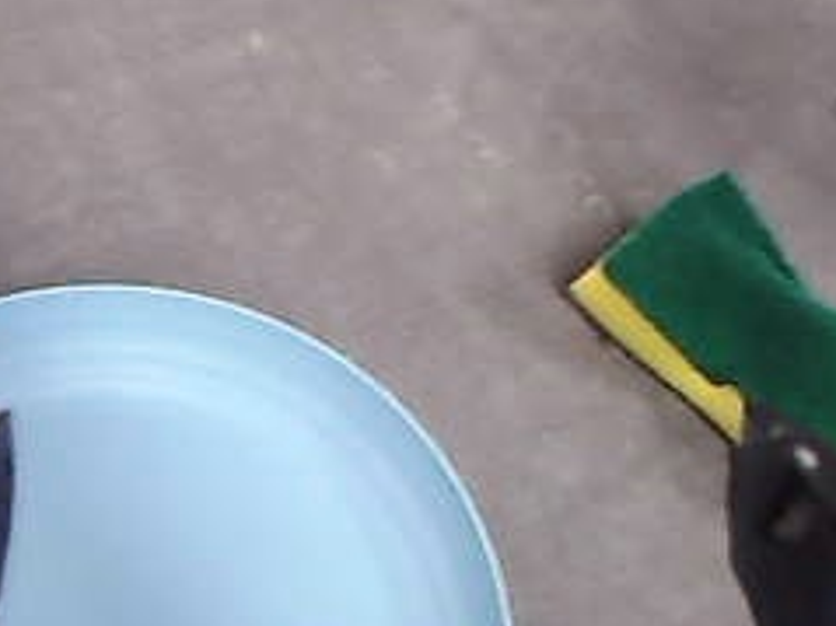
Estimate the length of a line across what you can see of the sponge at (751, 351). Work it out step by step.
Real size: about 5.2 cm
Edges: (702, 412), (805, 284)
Apparent size = sqrt((805 - 702)^2 + (412 - 284)^2) = 164 px
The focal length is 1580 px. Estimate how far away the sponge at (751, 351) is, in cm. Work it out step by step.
Distance from the camera = focal length * real size / apparent size = 1580 * 5.2 / 164 = 50.1 cm
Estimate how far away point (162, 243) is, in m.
0.505
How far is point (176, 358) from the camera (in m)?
0.461
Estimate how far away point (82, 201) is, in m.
0.508
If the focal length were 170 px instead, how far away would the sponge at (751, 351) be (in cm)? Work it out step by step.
Distance from the camera = focal length * real size / apparent size = 170 * 5.2 / 164 = 5.4 cm
